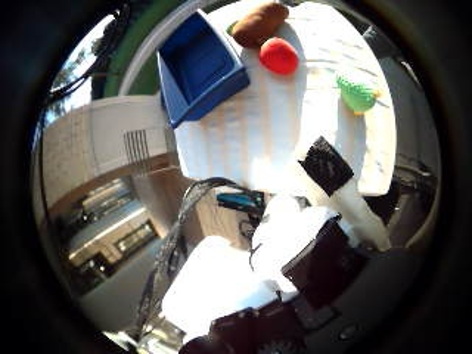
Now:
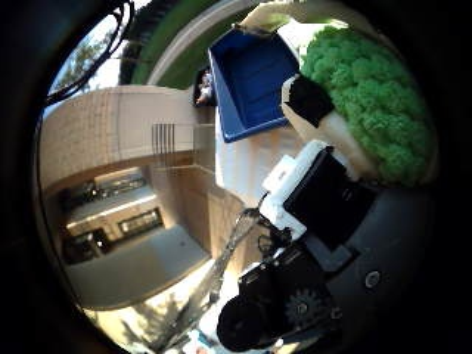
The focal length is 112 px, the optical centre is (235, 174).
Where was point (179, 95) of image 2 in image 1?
[146, 100]
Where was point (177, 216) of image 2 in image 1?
[169, 223]
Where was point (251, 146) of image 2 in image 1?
[202, 129]
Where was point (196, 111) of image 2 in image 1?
[165, 113]
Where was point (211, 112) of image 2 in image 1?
hidden
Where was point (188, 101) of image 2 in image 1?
[155, 104]
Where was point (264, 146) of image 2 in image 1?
[213, 125]
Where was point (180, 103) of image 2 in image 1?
[148, 108]
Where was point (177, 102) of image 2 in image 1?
[145, 107]
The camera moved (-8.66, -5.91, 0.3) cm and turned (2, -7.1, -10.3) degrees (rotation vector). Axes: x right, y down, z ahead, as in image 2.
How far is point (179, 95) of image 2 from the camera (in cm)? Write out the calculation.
In image 1: (146, 100)
Lens distortion: too large to triangulate
Depth by eye ≈ 113.7 cm
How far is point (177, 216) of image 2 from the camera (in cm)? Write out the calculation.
In image 1: (169, 223)
Lens distortion: too large to triangulate
Depth by eye ≈ 348.1 cm
